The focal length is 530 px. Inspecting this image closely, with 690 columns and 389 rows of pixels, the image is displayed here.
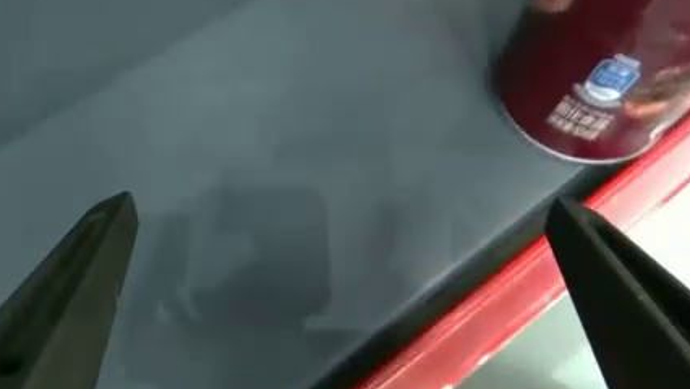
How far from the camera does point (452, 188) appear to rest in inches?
7.56

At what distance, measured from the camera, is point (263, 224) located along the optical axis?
0.603 feet

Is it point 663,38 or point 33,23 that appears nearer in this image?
point 663,38

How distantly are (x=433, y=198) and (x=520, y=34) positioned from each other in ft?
0.20

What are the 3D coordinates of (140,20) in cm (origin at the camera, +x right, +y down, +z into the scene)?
(-8.6, -7.2, 22.2)

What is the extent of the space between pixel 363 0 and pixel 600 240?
6.09 inches

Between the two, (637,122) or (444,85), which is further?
(444,85)

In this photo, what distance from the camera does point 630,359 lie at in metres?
0.10

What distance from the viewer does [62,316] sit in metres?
0.08

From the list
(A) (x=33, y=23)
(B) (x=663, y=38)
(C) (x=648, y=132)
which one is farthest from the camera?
(A) (x=33, y=23)

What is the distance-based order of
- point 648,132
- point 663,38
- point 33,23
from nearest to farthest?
point 663,38 → point 648,132 → point 33,23

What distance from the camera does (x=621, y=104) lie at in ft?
0.56

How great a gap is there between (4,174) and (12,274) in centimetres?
4.1

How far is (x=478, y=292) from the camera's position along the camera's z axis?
0.18 meters

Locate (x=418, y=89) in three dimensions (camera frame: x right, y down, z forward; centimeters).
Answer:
(2.8, -3.9, 21.0)

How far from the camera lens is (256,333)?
0.17 m

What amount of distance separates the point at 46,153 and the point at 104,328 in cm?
12.1

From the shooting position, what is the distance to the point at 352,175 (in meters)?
0.19

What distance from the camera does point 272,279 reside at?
175mm

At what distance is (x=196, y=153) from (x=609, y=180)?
0.15 m

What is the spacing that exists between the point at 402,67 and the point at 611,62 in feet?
0.26

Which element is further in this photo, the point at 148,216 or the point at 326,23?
the point at 326,23

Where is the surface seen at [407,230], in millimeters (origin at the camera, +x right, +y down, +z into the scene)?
(21, 13, 184)
